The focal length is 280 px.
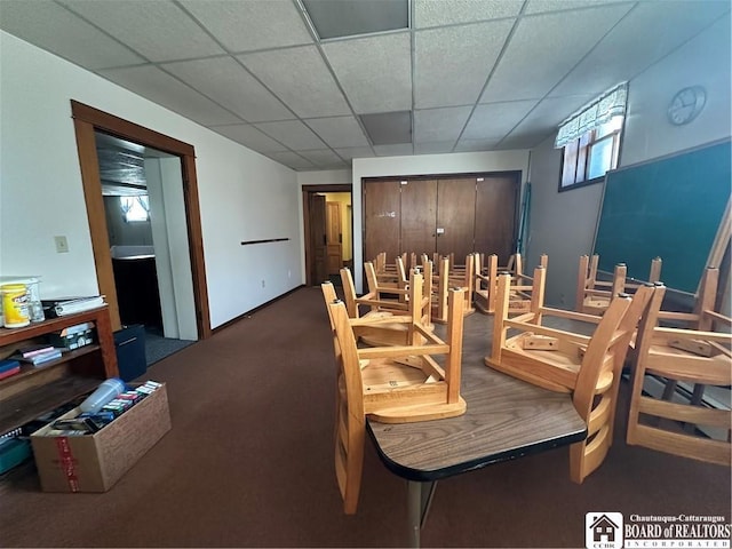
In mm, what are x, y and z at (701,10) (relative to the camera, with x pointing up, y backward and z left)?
(1485, -1556, -1890)

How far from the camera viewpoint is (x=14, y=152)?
1626 mm

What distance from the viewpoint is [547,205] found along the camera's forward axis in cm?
378

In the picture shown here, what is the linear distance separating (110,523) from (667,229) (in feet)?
11.6

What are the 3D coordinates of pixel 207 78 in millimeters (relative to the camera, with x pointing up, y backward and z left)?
(1503, -2117, 1214)

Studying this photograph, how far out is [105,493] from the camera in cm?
129

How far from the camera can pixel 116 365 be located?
189 cm

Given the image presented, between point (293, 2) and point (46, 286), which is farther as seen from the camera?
point (46, 286)

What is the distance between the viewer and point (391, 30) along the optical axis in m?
1.65

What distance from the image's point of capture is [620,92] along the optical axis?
2.34 metres

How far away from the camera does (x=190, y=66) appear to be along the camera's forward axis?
1970 mm

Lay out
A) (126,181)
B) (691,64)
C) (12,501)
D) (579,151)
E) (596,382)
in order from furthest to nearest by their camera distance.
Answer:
(126,181) → (579,151) → (691,64) → (12,501) → (596,382)

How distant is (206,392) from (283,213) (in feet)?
11.8

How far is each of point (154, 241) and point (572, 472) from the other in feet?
13.0

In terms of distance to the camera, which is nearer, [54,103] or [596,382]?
[596,382]

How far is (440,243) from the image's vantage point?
16.0 feet

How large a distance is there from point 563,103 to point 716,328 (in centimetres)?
229

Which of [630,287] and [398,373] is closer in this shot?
[398,373]

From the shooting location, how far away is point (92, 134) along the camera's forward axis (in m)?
2.02

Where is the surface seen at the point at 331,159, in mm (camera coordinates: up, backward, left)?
(1975, -4746, 599)

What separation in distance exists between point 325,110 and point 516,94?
177 centimetres

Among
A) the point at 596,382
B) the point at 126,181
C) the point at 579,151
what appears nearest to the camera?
the point at 596,382

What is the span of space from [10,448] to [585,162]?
4.92 meters
